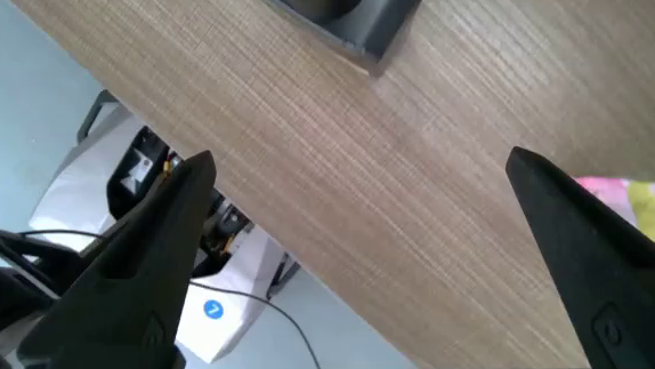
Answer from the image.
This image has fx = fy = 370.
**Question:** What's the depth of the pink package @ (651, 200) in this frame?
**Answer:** Around 220 mm

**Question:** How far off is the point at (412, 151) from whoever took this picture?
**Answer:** Around 233 mm

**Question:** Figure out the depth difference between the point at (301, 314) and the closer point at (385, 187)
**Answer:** Around 840 mm

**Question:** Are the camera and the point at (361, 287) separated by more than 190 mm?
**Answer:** Yes

